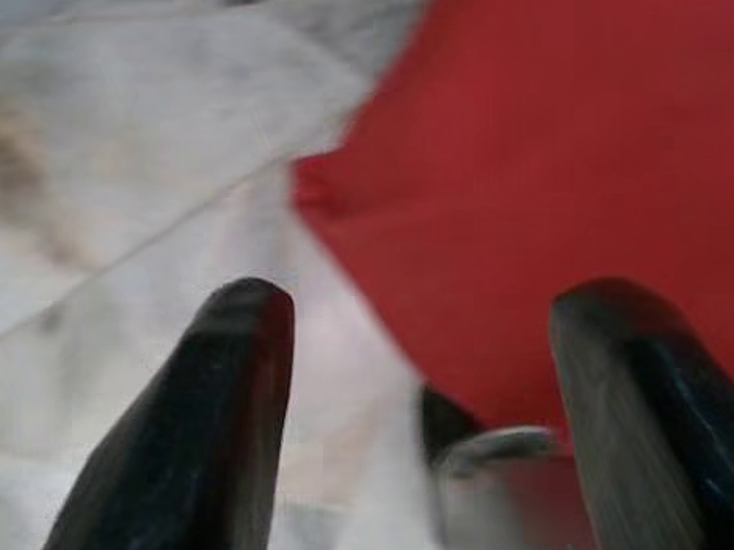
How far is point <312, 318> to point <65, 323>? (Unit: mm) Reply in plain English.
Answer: I get 262 mm.
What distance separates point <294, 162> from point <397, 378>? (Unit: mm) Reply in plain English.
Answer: roughly 249 mm
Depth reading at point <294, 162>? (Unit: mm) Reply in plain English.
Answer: Its depth is about 660 mm.
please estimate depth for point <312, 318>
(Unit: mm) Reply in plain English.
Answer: 653 mm or so.
